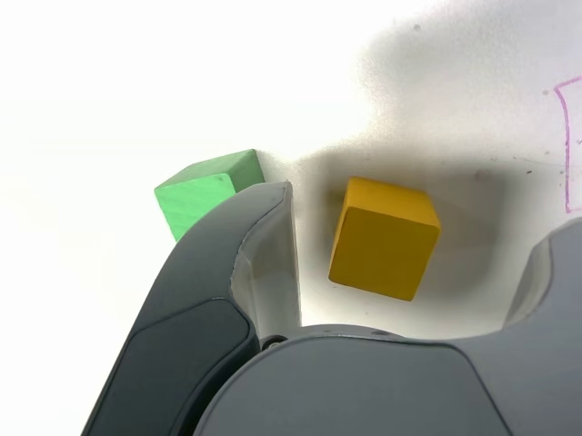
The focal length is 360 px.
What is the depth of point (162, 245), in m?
0.228
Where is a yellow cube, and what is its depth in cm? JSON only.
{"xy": [384, 239], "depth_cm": 15.2}
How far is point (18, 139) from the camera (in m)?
0.215
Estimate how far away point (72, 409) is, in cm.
33.4
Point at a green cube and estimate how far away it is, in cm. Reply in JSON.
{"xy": [205, 193], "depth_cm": 15.9}
